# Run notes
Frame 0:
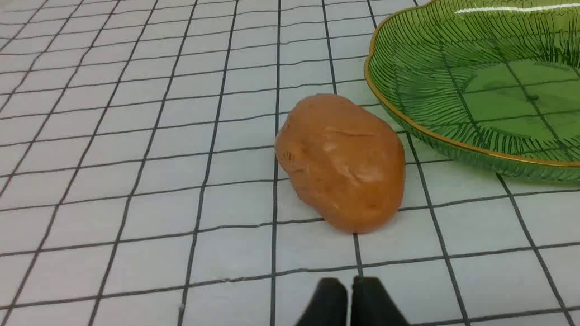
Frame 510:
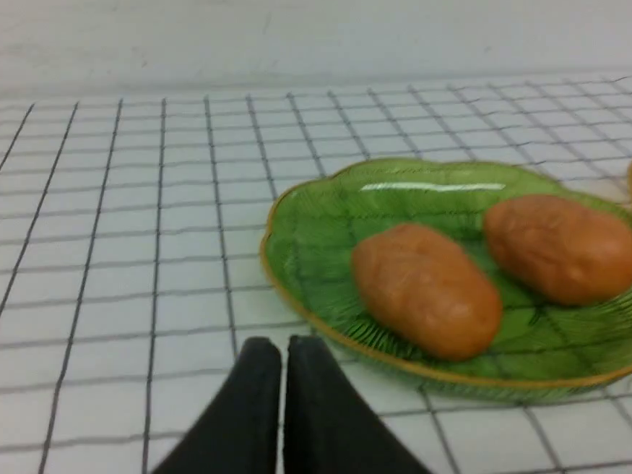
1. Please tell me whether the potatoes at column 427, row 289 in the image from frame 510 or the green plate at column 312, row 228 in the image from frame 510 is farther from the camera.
The farther one is the green plate.
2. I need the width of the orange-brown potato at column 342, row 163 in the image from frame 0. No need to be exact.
Looks like 83 millimeters.
